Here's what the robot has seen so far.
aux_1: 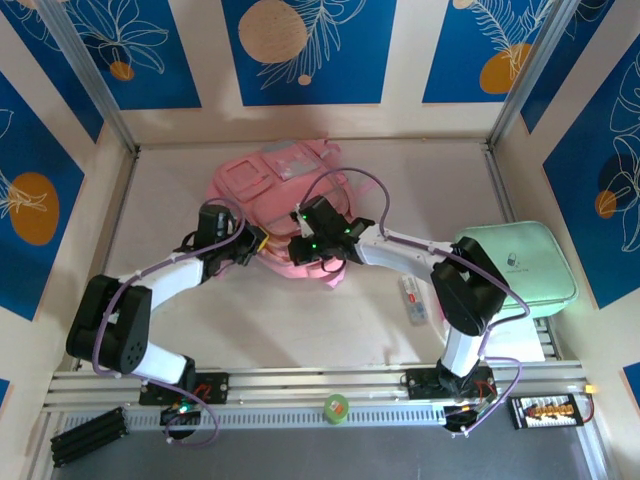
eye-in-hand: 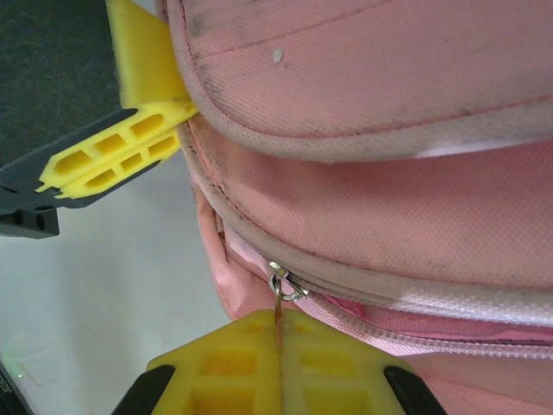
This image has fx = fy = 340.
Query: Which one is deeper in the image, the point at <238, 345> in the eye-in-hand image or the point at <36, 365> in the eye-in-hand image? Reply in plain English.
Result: The point at <36, 365> in the eye-in-hand image, it's more distant.
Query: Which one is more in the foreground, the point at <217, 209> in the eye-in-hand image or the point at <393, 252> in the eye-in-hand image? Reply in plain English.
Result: The point at <393, 252> in the eye-in-hand image is nearer.
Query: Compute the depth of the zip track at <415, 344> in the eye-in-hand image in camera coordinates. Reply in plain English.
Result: 4.0 inches, roughly.
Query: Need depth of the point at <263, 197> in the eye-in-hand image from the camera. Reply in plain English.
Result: That's 3.9 inches.
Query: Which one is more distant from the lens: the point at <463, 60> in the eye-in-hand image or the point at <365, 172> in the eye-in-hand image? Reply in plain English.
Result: The more distant is the point at <365, 172> in the eye-in-hand image.
